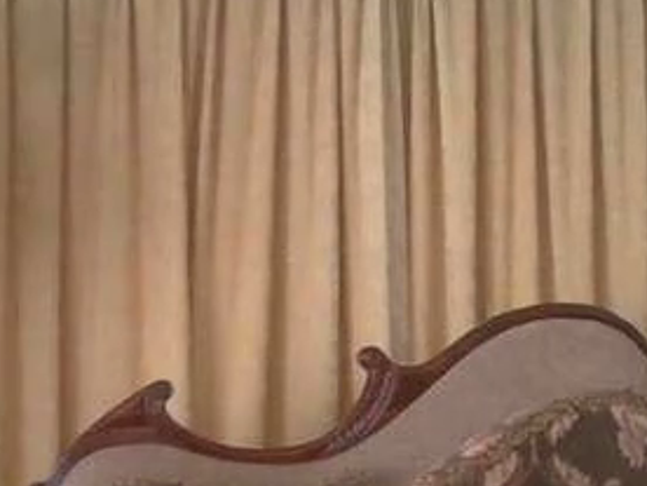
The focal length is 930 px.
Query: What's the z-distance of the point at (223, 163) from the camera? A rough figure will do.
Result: The point at (223, 163) lies at roughly 298 cm from the camera.
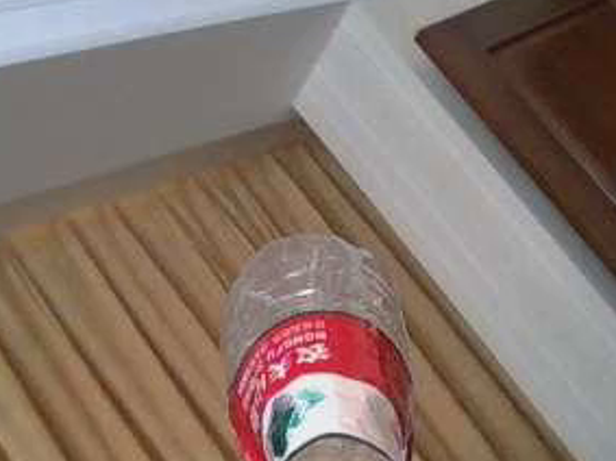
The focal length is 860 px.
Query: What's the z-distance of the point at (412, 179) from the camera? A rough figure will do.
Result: The point at (412, 179) lies at roughly 247 cm from the camera.
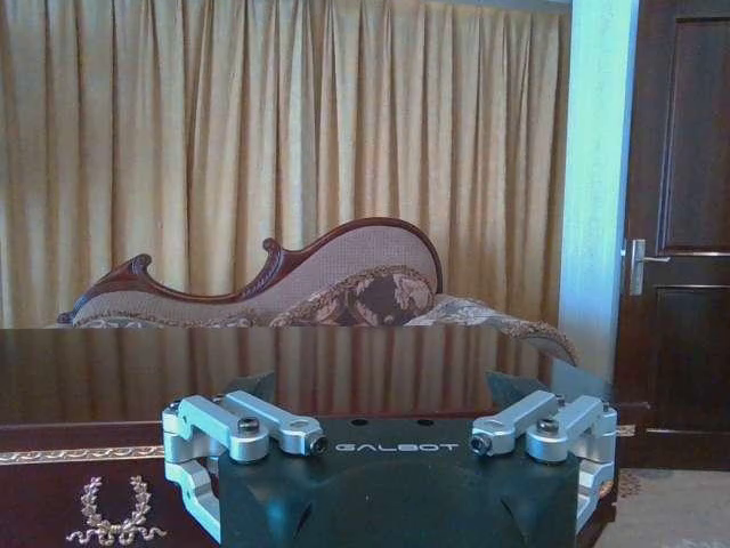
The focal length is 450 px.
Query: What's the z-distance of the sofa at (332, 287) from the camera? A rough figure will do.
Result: The sofa at (332, 287) lies at roughly 187 cm from the camera.
